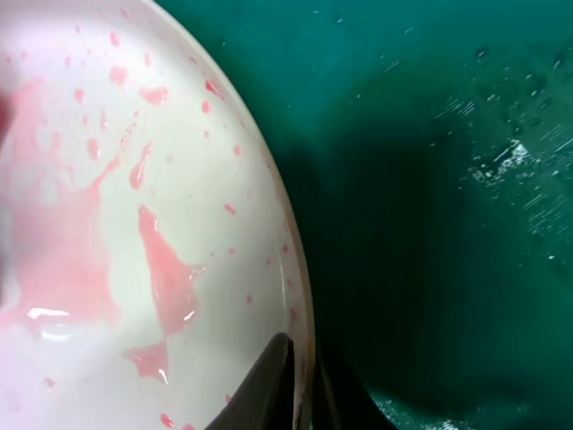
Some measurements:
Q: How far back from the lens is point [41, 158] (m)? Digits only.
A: 0.124
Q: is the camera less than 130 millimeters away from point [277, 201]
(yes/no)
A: yes
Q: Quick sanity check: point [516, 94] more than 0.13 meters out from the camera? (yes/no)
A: no
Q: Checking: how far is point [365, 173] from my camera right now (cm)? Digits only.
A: 9.4
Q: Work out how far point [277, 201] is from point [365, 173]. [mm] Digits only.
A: 23
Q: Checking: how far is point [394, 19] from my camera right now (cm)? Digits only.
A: 8.9
